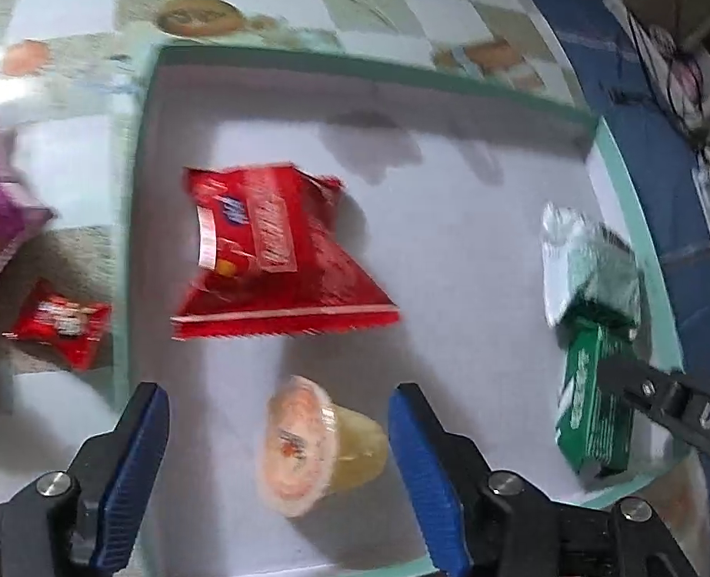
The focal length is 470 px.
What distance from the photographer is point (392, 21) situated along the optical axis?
0.926 ft

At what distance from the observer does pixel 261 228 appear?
0.15 m

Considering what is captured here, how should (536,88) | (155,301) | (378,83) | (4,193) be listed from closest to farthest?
1. (4,193)
2. (155,301)
3. (378,83)
4. (536,88)

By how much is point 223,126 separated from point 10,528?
0.20 m

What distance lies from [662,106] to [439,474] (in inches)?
20.25

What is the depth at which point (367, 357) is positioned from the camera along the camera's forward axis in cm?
20.0

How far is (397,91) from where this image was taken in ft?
0.79

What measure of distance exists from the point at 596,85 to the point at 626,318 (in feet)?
0.79

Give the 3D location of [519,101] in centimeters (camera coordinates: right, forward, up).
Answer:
(10.5, 26.3, 11.2)

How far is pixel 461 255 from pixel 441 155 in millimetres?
59

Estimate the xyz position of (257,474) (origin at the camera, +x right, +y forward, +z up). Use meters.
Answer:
(-0.036, 0.170, -0.072)

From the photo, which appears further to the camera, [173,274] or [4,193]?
[173,274]

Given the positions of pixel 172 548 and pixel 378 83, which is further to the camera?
pixel 378 83

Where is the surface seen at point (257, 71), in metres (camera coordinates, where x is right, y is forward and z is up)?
(-0.045, 0.210, 0.106)

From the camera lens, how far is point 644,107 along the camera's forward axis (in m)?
0.39

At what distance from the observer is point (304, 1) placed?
0.863 ft

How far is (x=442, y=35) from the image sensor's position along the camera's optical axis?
294 millimetres

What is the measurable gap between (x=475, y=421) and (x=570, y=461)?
68 mm

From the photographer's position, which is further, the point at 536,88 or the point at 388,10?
the point at 536,88

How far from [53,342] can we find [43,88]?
138 millimetres

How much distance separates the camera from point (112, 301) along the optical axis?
17.1 centimetres

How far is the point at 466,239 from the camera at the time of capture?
23.9 centimetres

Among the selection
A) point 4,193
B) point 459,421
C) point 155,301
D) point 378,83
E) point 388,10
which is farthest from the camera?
point 388,10
